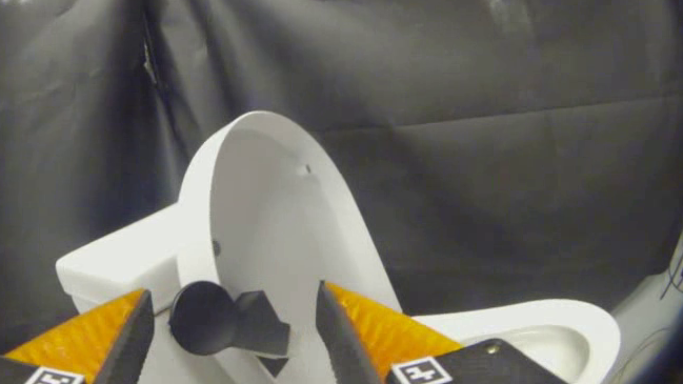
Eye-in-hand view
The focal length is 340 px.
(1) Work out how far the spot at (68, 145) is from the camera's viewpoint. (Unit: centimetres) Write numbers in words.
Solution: Forty-two centimetres
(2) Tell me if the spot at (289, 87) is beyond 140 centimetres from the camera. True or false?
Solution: False
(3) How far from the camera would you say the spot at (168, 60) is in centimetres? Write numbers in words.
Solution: Sixty centimetres
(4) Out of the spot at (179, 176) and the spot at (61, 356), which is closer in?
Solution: The spot at (61, 356)
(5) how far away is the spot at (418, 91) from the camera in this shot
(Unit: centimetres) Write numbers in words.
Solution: Sixty-four centimetres
